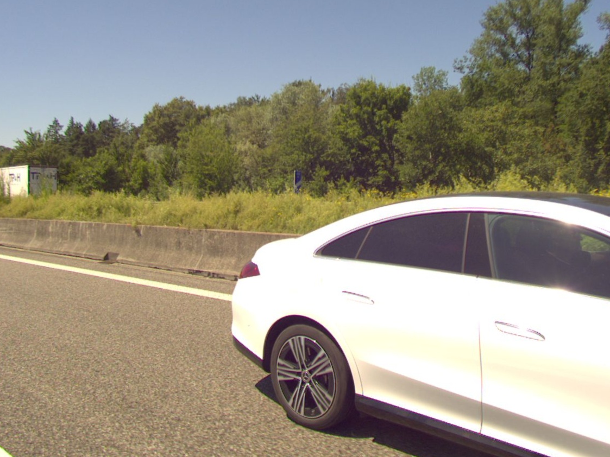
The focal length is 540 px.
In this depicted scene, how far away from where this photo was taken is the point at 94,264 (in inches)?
454

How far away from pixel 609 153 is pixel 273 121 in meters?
32.8

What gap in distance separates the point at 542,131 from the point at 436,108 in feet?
25.2

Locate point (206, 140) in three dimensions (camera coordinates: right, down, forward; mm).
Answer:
(-8479, -7418, 46378)

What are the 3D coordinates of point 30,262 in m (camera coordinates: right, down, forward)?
(-6.07, 0.73, 12.08)

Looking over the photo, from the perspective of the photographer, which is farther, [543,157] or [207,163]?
[207,163]

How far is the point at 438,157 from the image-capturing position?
111ft

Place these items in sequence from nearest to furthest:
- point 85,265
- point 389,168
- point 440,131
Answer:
point 85,265, point 440,131, point 389,168

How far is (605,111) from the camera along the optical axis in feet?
177

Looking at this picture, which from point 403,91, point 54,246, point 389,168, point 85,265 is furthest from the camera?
point 389,168

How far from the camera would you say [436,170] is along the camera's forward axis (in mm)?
33156

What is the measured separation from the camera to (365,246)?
4.33m

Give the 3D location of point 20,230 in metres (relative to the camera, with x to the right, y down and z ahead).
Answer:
(-8.42, 0.04, 16.10)

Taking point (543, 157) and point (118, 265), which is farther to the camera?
point (543, 157)

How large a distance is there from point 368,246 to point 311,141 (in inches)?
1345

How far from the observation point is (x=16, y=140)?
67.1 metres

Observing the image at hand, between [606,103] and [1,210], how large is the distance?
5641 cm

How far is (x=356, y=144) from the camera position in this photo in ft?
128

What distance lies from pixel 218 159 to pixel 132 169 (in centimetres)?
1989

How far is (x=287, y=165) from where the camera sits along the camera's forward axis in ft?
129

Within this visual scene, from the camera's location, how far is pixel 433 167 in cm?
3365

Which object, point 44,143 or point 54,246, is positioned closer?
point 54,246

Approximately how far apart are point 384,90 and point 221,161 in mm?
14474
